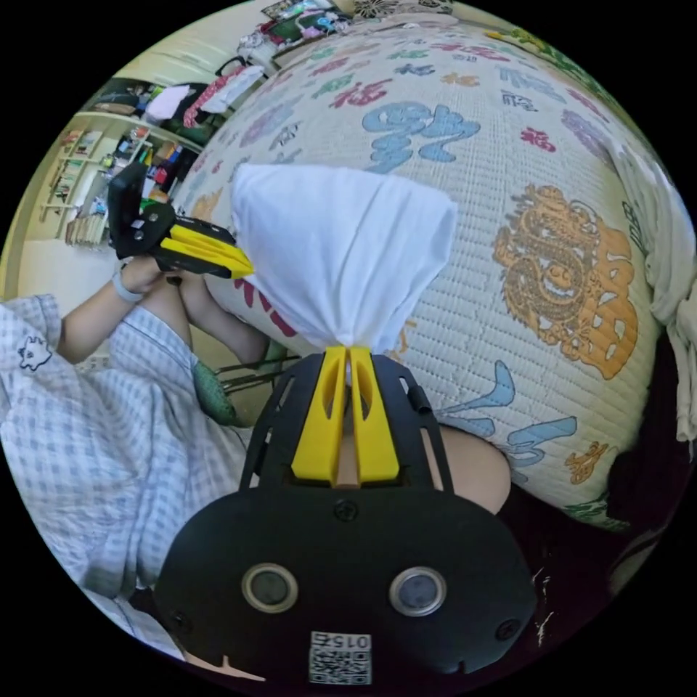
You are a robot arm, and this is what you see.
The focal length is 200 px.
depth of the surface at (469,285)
The depth is 15.9 centimeters.
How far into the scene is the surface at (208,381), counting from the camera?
Depth: 34.9 centimeters.
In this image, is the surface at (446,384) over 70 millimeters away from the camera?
yes
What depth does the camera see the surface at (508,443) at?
14.8 centimeters.
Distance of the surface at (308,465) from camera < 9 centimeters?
yes
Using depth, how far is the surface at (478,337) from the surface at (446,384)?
It's about 5.1 centimeters.
